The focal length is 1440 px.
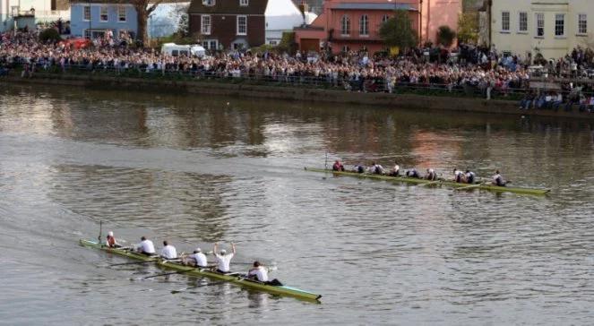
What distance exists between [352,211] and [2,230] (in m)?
13.4

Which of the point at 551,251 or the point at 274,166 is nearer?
the point at 551,251

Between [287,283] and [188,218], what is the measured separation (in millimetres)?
10796

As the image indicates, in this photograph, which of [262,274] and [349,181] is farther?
[349,181]

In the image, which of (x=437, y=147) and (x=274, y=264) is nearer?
(x=274, y=264)

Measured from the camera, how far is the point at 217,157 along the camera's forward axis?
69438 millimetres

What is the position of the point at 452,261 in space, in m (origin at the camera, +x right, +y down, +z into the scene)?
(5.19, 3.27, 48.03)

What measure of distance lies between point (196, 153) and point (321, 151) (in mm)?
6109

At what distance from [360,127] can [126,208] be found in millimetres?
25119

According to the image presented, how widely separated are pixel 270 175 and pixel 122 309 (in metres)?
22.6

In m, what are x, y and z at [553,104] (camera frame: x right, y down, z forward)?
(13.96, -3.20, 78.62)

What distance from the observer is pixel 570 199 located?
191 feet

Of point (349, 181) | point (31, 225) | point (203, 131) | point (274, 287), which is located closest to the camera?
point (274, 287)

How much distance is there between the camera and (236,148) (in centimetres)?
7250

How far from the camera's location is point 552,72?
260 feet

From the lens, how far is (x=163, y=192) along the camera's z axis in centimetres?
6031

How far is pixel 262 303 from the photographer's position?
42875mm

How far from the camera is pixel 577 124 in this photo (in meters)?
77.0

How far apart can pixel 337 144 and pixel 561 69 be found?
47.8 feet

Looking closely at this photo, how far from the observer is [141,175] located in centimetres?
6431

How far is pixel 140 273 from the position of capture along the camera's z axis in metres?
46.3

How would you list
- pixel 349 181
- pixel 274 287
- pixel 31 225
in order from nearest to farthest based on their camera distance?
1. pixel 274 287
2. pixel 31 225
3. pixel 349 181

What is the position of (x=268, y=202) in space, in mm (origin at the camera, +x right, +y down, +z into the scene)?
(-1151, 1601, 57938)
